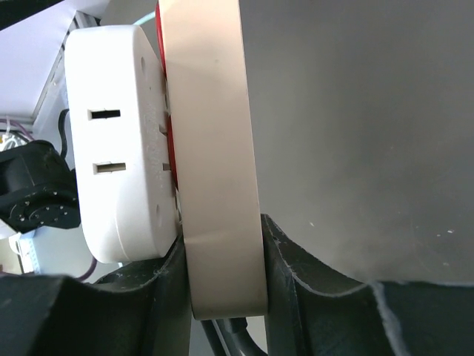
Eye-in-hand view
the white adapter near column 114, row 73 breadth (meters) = 0.029
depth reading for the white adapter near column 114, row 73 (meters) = 0.082
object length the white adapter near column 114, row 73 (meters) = 0.069
